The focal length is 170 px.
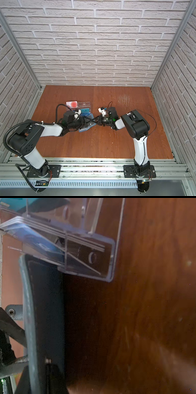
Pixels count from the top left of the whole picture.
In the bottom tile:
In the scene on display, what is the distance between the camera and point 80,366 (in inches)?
5.48

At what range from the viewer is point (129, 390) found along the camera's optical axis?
104 mm

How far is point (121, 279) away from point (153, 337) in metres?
0.030

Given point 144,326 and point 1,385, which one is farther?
point 1,385

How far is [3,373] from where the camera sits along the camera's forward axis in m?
0.152

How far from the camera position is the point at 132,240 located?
0.095 metres

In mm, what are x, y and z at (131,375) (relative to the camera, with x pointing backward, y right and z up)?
(-103, 15, -38)

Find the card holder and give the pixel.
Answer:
(89,257)

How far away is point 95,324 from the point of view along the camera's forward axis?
0.122 meters

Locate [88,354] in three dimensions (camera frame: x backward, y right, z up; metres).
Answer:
(-0.130, -0.009, -0.039)

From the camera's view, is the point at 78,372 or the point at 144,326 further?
the point at 78,372

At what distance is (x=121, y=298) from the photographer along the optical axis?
0.340 ft

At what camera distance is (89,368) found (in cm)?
13.0

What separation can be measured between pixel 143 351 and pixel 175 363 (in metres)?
0.014

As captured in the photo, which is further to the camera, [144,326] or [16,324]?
[16,324]

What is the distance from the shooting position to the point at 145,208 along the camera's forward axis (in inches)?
3.45

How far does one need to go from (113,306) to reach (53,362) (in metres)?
0.046

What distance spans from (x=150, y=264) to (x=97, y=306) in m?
0.043
